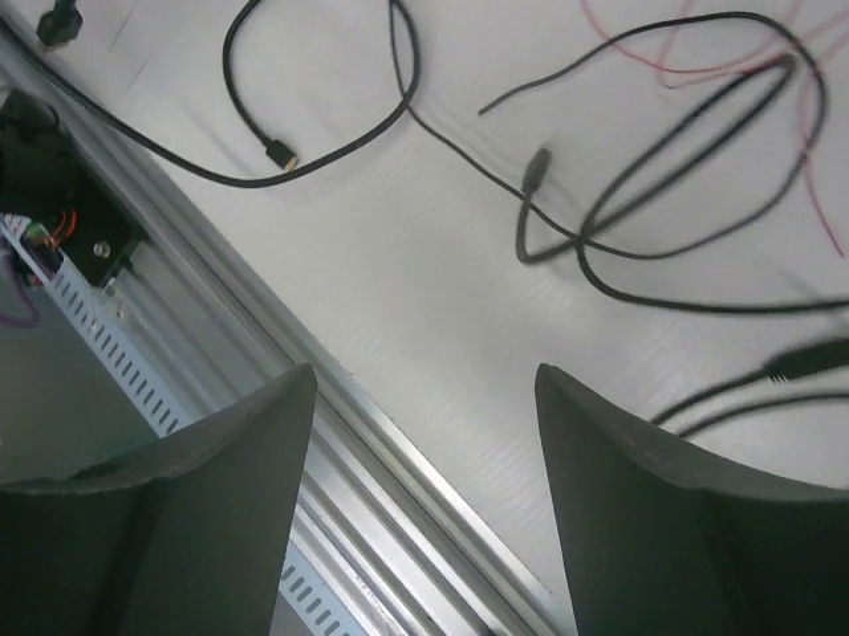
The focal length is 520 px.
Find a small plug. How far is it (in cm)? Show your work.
Location: (279, 151)
Edges: (267, 143), (295, 166)
Apparent size = √((295 − 267)² + (166 − 143)²) = 36 px
Actual size ≈ 2.8 cm
Depth = focal length × actual size / apparent size = 520 × 2.8 / 36 = 40.4 cm
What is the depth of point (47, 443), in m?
0.476
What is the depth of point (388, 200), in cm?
36.8
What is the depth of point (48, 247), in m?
0.470
